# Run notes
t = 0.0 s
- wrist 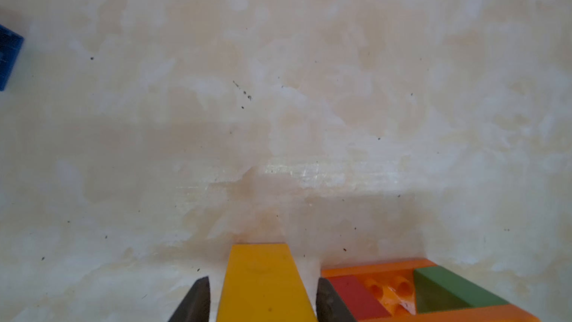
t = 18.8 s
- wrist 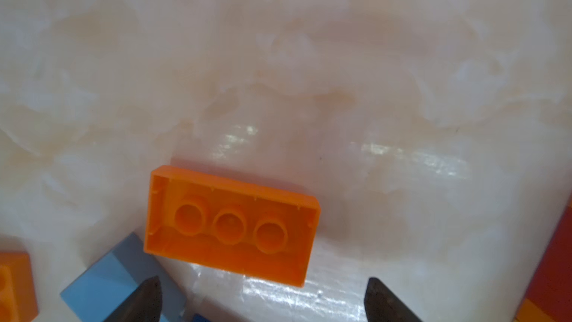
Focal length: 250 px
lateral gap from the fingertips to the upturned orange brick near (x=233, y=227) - Left: 1.2 cm
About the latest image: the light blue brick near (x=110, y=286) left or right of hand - Left
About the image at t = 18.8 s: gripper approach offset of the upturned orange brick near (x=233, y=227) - 1.3 cm
